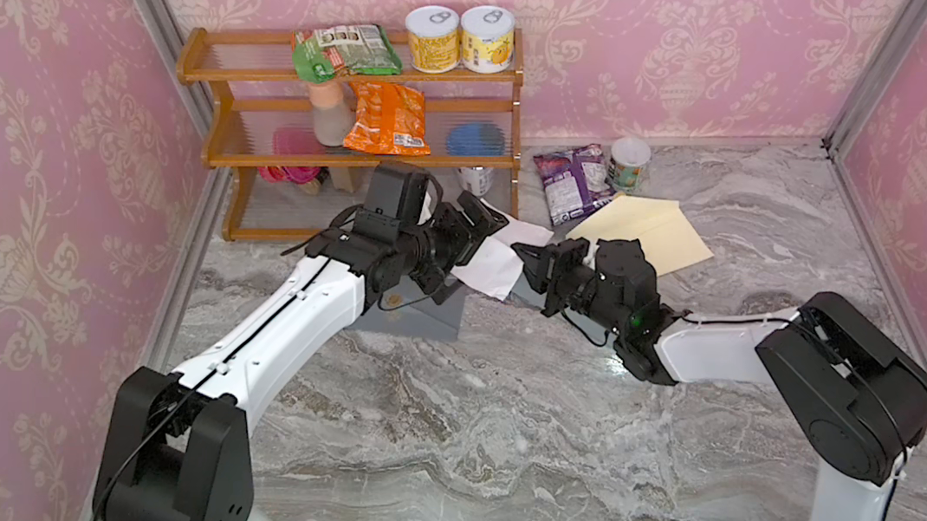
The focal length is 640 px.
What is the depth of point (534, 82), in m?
1.15
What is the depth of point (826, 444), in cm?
51.8
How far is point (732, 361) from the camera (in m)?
0.61
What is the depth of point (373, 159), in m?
0.99
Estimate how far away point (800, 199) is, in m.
1.14
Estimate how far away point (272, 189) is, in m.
1.15
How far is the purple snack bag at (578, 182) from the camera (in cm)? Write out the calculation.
Opposite edges: (544, 190), (611, 174)
Real size: about 12.4 cm
Size in pixels = sqrt((611 - 544)^2 + (190 - 174)^2) = 69 px
Distance from the camera = focal length * real size / size in pixels = 640 * 12.4 / 69 = 115.0 cm
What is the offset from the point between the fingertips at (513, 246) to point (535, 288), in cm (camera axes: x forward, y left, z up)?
-6.1, -2.8, -5.0
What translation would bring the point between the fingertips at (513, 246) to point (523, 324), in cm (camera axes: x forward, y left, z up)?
8.4, -1.8, -12.5
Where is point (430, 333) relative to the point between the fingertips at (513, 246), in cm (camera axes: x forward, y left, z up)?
7.0, 12.4, -13.6
